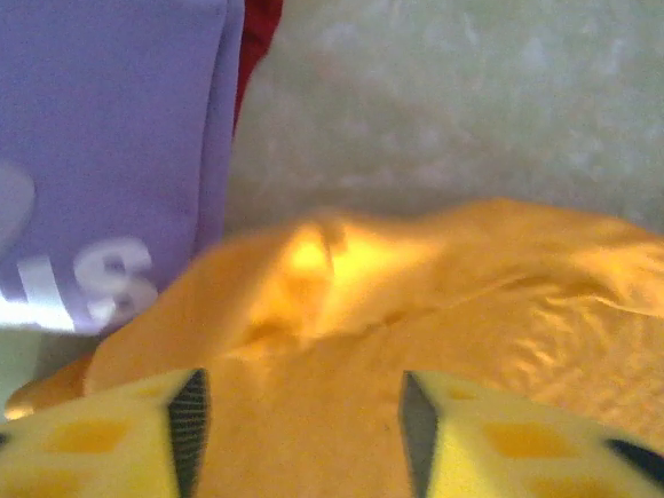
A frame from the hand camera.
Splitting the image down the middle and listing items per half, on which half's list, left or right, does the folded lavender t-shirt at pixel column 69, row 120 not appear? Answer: right
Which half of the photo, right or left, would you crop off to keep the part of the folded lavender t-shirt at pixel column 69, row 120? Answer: right
